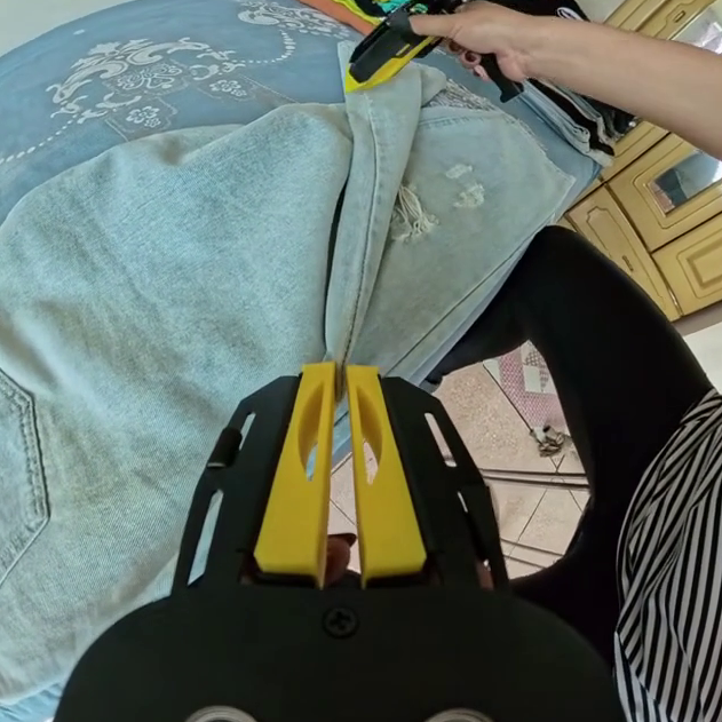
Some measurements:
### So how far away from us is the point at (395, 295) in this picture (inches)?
About 11.6 inches from the camera.

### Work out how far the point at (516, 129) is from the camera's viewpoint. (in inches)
About 23.1 inches.

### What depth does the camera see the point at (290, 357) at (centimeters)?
I'd estimate 22.9 centimeters.

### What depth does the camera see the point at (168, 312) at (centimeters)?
I'd estimate 21.1 centimeters.

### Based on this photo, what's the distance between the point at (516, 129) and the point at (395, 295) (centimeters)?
They're about 64.6 centimeters apart.

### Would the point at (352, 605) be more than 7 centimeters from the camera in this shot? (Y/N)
N.

